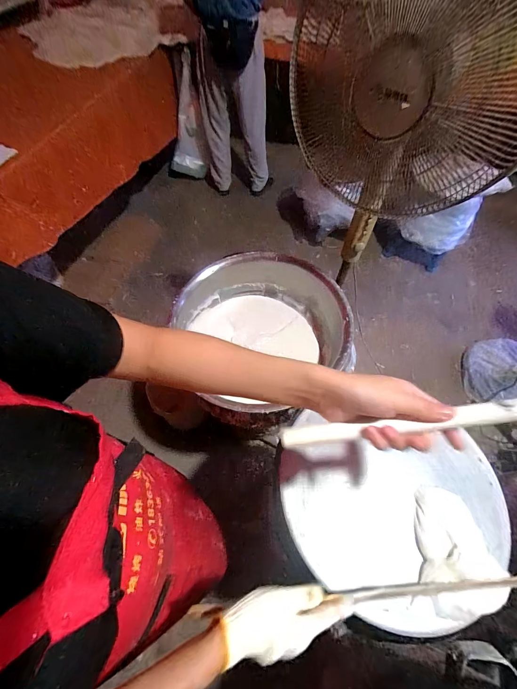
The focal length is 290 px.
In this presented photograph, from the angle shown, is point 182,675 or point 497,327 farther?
point 497,327

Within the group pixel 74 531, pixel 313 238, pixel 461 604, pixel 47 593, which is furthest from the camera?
pixel 313 238

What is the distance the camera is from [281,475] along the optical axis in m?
0.522

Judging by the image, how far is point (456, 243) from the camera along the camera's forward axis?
1777mm

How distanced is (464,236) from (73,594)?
2207mm

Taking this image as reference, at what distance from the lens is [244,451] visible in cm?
136.1

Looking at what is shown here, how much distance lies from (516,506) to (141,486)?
100.8cm

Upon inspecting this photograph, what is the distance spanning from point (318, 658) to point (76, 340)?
134.2 centimetres

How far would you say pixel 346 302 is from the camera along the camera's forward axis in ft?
2.716

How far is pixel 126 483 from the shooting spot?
38.7 centimetres

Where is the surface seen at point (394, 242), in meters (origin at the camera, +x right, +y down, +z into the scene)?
(0.870, -0.653, 1.874)

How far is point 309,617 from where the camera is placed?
0.366 metres

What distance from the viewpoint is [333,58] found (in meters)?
0.620

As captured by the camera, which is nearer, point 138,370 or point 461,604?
point 138,370

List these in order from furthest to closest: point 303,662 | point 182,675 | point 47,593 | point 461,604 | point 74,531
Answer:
point 303,662
point 461,604
point 182,675
point 74,531
point 47,593

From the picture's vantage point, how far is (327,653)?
3.276 ft

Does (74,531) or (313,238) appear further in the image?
(313,238)

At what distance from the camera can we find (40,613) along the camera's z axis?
7.28 inches

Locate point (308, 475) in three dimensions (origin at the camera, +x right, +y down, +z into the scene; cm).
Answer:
(8.8, 23.0, 51.2)

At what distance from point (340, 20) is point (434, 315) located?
169.5 cm

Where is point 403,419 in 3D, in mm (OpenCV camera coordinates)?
(146, 75, 295)

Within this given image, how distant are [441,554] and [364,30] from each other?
36.86 inches

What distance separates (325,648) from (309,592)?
3.250ft
